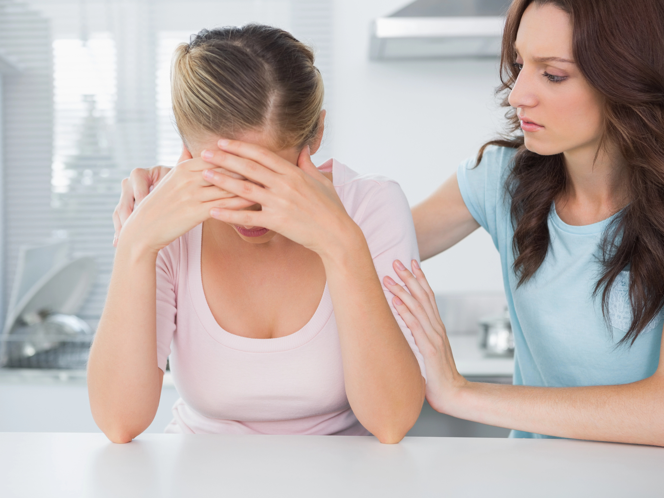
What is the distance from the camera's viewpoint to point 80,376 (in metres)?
1.87

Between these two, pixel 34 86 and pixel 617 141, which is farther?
pixel 34 86

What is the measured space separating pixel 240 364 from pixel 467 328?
65.9 inches

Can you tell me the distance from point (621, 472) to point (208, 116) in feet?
2.30

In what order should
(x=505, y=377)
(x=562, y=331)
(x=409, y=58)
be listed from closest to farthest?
1. (x=562, y=331)
2. (x=505, y=377)
3. (x=409, y=58)

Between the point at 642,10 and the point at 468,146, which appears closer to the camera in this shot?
the point at 642,10

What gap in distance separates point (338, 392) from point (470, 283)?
160 cm

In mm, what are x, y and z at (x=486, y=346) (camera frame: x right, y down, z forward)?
(556, 350, 2028)

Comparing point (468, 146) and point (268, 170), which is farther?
point (468, 146)

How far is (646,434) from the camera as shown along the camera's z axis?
2.56ft

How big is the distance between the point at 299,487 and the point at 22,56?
8.02 feet

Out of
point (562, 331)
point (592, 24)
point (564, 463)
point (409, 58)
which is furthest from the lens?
point (409, 58)

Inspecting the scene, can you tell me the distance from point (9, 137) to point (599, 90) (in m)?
2.37

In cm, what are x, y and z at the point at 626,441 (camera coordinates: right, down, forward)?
(41, 27, 79)

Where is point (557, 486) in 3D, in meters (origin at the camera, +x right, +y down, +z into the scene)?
(0.25, 0.26, 0.62)

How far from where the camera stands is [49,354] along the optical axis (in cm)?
202

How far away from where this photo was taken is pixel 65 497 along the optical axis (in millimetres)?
576

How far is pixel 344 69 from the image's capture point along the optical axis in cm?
235

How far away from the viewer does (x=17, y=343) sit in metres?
2.00

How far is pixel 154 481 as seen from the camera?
619 mm

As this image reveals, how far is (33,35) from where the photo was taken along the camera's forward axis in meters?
2.37

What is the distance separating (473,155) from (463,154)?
1215 mm

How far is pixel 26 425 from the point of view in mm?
1889
